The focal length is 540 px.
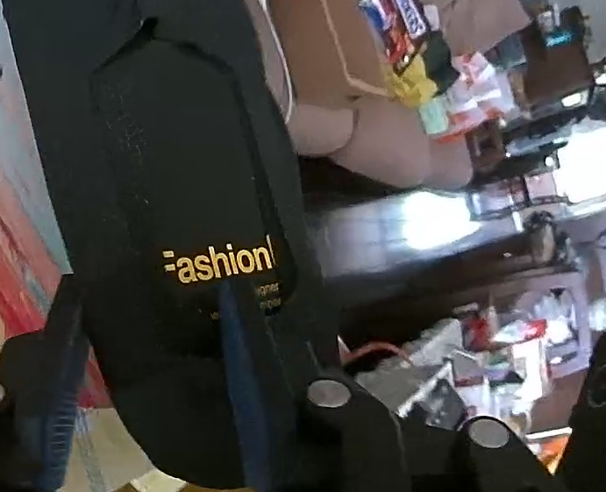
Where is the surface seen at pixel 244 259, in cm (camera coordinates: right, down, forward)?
(-1.6, 0.3, 14.4)

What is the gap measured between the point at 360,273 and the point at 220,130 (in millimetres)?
1897

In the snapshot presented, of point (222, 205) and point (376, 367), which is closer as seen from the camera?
point (222, 205)

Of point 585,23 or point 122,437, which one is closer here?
point 122,437

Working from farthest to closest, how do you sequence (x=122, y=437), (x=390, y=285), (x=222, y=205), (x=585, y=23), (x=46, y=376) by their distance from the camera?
(x=585, y=23)
(x=390, y=285)
(x=122, y=437)
(x=222, y=205)
(x=46, y=376)

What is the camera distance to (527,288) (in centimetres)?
205.0

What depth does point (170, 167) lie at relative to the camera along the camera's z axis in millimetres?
139

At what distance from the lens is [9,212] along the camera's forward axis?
0.131 m

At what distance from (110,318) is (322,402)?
0.061 metres

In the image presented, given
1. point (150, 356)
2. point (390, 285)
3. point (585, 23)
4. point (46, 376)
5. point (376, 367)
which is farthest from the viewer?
point (585, 23)

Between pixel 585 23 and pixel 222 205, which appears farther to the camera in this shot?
pixel 585 23

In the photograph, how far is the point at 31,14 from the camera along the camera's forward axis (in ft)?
0.413

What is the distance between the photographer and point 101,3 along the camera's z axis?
0.459 feet

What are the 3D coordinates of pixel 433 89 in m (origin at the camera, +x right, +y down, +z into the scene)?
(0.327, -0.358, 1.244)

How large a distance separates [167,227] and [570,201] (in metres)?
4.601

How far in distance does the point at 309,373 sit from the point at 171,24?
0.373 ft

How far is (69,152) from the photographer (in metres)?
0.125

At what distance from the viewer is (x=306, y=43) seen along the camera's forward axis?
0.803 m

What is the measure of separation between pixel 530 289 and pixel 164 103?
2.151 m

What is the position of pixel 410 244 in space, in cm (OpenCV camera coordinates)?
(53.4, 0.3, 263.9)

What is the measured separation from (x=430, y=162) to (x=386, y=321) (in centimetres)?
71.6

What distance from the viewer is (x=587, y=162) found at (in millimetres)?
4003

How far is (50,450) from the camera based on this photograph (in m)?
0.070
